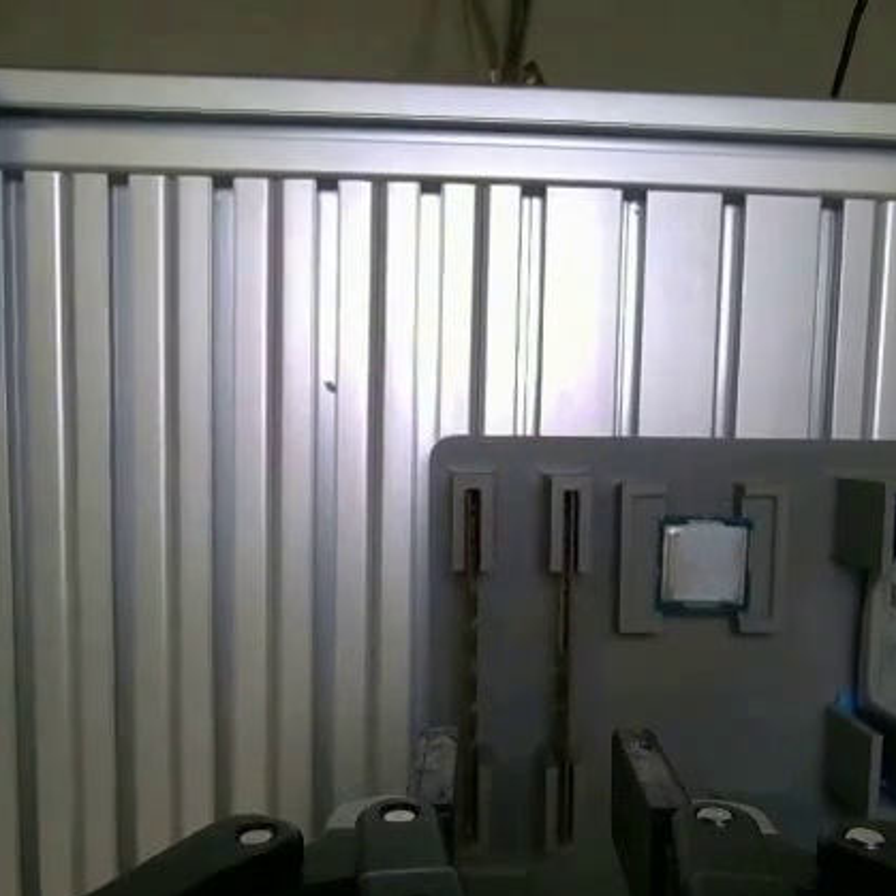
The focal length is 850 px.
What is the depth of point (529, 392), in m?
0.332
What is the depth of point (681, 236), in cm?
32.8
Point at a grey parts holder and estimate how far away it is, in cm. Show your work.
Pixel: (734, 689)
Edge pixels: (431, 667), (856, 672)
Span in pixels = √((856 − 431)² + (672 − 667)²) = 425 px
Physical span ≈ 17.0 cm
Depth = focal length × physical span / span in pixels = 850 × 17.0 / 425 = 34.0 cm
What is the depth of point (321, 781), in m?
0.343
